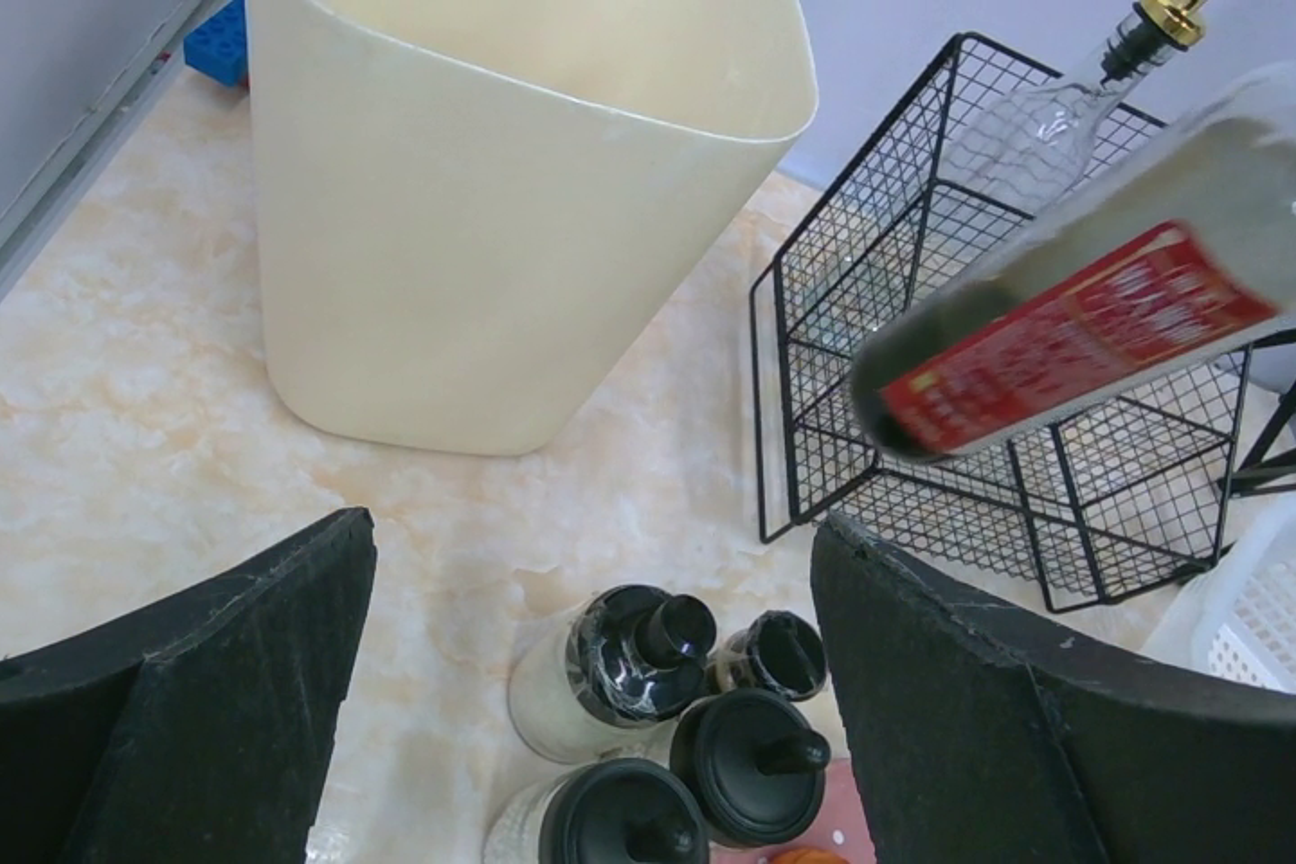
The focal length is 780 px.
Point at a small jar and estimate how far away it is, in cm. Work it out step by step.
Location: (607, 679)
Endpoints: (572, 613), (652, 727)
Apparent size = √((652 − 572)² + (727 − 613)²) = 139 px
Real size ≈ 5.7 cm
Depth = focal length × real size / apparent size = 780 × 5.7 / 139 = 32.0 cm
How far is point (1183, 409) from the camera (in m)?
0.774
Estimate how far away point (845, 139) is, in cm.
72.5
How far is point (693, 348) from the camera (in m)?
0.574
